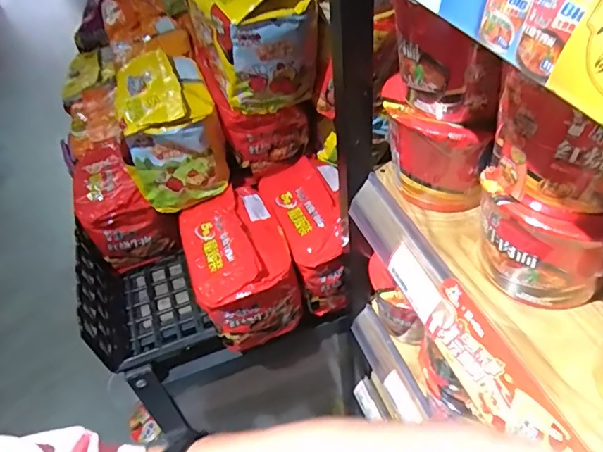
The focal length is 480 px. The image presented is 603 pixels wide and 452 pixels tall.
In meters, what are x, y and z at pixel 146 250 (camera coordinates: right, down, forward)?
(-0.253, 0.040, 0.801)

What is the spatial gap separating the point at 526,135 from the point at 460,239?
0.174 metres

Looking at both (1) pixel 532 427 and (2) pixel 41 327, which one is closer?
(1) pixel 532 427

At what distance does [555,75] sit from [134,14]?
0.776m

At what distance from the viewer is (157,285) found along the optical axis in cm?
80.1

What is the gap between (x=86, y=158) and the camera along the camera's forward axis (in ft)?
2.727

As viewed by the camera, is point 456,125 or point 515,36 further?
point 456,125

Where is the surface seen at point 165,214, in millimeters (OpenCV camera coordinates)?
(-214, -18, 767)

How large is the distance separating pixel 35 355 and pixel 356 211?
1.730 meters

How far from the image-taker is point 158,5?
826mm

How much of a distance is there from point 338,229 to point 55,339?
159.8 cm

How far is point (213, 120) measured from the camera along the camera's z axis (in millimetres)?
645

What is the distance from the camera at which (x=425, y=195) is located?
482mm

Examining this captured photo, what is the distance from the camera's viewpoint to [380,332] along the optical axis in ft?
2.273

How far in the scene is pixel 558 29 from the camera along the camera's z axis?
0.198m

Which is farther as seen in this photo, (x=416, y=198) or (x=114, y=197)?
(x=114, y=197)

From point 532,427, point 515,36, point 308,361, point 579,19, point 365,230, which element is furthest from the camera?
point 308,361

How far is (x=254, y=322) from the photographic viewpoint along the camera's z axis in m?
0.673

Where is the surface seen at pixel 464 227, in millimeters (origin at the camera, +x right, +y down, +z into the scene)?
(161, 1, 471)

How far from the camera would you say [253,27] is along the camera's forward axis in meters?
0.546

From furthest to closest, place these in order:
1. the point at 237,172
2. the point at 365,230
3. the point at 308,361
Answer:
1. the point at 308,361
2. the point at 237,172
3. the point at 365,230

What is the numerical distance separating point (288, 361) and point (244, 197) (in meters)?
0.304

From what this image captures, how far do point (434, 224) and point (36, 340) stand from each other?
5.895 ft
